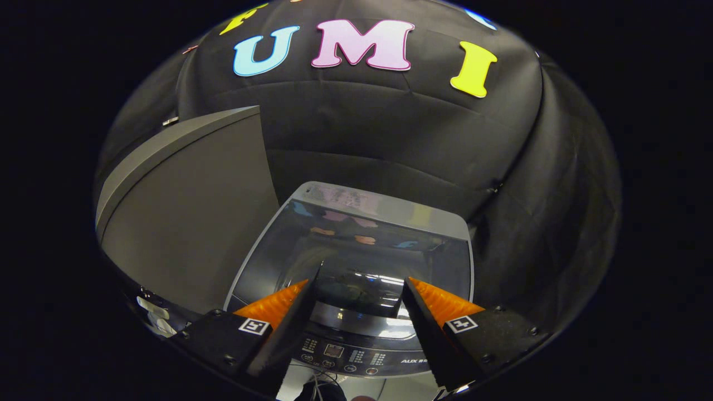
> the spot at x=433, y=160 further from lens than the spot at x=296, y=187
no
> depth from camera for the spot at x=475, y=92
42.8 cm from the camera.
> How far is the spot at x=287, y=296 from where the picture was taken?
Approximately 11.1 cm.
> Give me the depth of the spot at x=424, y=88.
I'd say 47.7 cm.
